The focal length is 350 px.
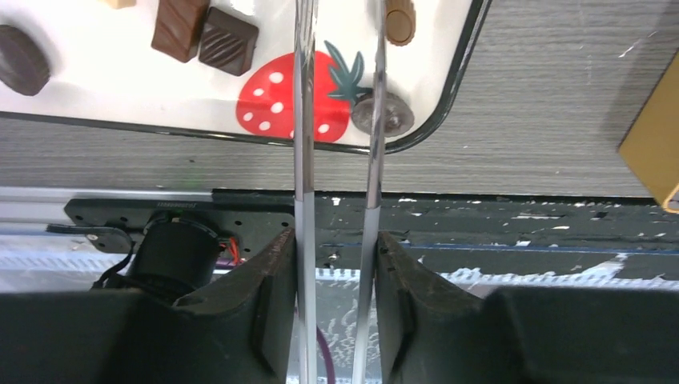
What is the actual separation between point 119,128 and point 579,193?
0.336 meters

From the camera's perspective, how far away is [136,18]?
18.4cm

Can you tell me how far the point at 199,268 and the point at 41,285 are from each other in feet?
0.930

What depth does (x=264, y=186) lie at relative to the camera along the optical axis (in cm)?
27.8

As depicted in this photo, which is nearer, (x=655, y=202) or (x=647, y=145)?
(x=647, y=145)

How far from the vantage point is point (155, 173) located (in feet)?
0.893

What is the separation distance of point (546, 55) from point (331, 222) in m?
0.196

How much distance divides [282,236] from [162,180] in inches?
7.44

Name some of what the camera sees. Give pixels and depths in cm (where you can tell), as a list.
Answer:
- round dark chocolate (389, 114)
- white strawberry-print tray (449, 89): 19.2 cm

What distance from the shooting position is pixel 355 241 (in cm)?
32.2

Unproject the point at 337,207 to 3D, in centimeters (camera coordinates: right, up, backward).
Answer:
(-0.1, -1.1, -29.1)

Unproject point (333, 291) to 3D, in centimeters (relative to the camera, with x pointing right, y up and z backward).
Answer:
(-0.6, -10.9, -38.9)

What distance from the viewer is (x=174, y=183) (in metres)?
0.280

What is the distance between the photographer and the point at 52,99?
21.4 cm

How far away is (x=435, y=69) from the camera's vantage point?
19.2 centimetres

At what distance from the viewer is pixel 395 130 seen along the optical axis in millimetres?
209

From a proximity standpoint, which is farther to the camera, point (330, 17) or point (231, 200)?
point (231, 200)

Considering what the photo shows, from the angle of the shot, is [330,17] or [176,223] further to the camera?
[176,223]
